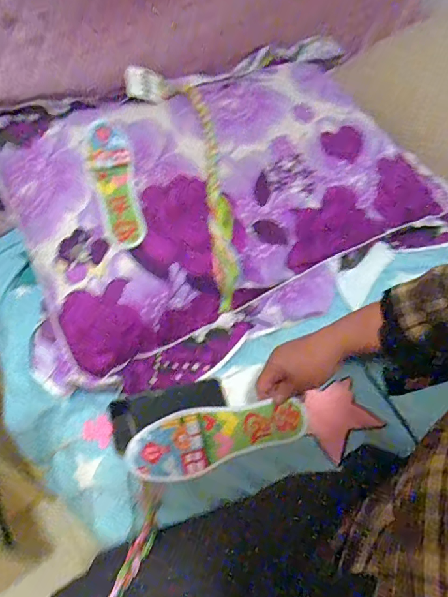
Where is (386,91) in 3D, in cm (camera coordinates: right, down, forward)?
(38.8, -49.7, 103.2)

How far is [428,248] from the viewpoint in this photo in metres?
0.758

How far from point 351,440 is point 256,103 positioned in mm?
574

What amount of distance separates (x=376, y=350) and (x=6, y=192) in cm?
59.0

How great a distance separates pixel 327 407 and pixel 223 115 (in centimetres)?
49.1

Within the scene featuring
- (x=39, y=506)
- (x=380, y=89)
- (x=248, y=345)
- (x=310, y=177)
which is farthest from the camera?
(x=380, y=89)

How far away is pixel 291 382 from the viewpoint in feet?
1.625

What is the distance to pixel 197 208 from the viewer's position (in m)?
0.617

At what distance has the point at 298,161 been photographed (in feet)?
2.271

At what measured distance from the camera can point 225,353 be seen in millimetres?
618

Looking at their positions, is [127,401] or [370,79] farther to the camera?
[370,79]

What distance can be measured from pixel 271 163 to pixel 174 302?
279 millimetres

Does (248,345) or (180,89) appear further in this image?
(180,89)

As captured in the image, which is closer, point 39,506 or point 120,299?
point 120,299

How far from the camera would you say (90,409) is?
55.2 centimetres

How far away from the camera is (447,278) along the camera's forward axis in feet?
1.267

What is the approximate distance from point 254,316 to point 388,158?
381 mm

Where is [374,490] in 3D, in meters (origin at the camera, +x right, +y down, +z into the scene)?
(0.133, 0.171, 0.374)

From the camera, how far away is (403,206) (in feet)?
2.468

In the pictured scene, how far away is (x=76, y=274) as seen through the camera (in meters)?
0.569

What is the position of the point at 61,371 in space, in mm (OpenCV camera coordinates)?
(-231, 104, 578)

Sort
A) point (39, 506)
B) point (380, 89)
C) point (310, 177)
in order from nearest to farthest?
point (310, 177), point (39, 506), point (380, 89)

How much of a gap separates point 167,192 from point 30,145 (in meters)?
0.224
